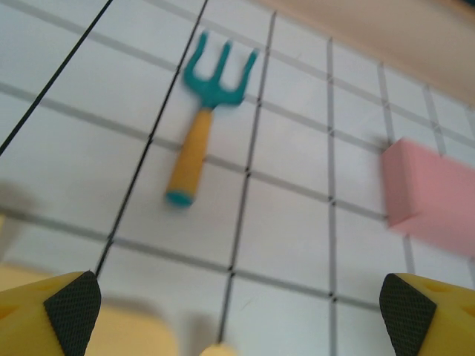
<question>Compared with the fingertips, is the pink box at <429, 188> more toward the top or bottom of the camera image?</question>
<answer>The pink box at <429, 188> is closer to the top edge than the fingertips.</answer>
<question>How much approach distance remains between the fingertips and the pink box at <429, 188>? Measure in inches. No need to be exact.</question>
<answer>9 inches forward.</answer>
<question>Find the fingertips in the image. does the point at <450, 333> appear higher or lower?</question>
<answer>The point at <450, 333> is lower in the image.</answer>
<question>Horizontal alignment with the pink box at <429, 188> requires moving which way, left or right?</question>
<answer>Right, judging by the image.</answer>
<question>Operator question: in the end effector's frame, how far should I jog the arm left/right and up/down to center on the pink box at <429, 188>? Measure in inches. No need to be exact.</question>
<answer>It's 8 inches right and 3 inches down in the gripper's frame.</answer>
